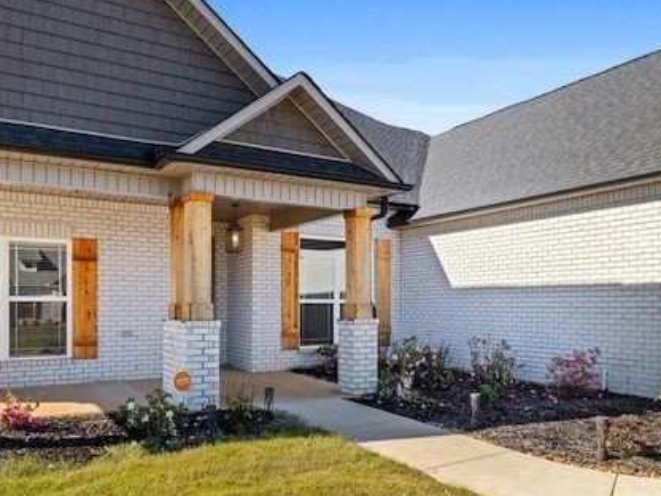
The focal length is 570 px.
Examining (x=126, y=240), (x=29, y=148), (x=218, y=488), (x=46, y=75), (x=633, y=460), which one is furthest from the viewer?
(x=126, y=240)

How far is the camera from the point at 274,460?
17.4 ft

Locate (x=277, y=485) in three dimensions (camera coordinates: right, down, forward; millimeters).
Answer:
(-446, 1981, 4662)

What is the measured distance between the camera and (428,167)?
15180mm

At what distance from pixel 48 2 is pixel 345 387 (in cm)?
719

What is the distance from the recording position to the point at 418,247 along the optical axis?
43.8 ft

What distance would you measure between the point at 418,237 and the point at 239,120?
6.64 meters

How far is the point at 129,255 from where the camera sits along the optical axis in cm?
997

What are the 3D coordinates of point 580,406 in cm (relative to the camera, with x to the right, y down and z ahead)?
(356, 225, 811)

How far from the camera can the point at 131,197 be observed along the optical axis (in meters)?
8.23

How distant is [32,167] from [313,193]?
3.78m

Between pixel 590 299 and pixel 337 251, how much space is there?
5190 mm

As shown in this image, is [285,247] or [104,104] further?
[285,247]

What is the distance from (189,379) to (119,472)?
214 centimetres

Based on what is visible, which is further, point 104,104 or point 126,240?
point 126,240

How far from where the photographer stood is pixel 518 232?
11.0 meters

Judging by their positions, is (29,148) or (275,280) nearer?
(29,148)

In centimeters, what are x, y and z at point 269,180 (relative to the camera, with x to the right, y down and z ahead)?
(-86, -94, 798)

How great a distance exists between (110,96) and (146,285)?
3389 millimetres

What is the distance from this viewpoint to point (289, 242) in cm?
1163

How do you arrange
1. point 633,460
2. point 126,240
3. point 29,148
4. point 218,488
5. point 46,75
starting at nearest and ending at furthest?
point 218,488 → point 633,460 → point 29,148 → point 46,75 → point 126,240

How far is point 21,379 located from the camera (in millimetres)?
8981

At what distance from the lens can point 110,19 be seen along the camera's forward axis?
8.64 metres
